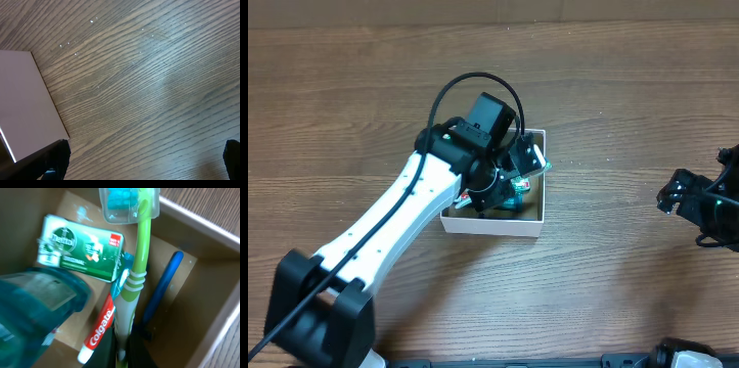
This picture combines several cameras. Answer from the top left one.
[request] Looking at the image, how far left or right of the fingertips is the box at (21, 100)?
[reply] 7.8 inches to the left.
[request] What is the distance between the camera and the box at (21, 100)?
[reply] About 10.2 inches.
